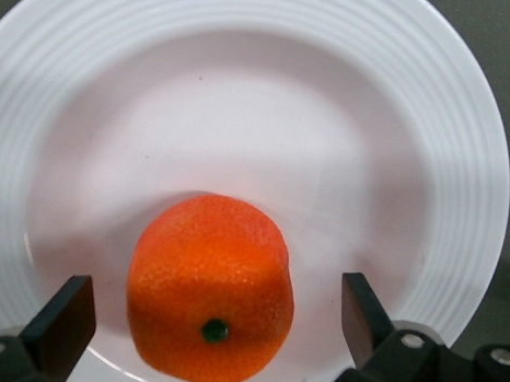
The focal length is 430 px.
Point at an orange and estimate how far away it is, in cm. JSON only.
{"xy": [210, 300], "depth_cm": 13.4}
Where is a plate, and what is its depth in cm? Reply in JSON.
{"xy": [258, 66], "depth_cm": 16.1}
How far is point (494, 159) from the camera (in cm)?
16.1
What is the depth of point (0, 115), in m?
0.14
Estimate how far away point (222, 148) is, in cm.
17.3
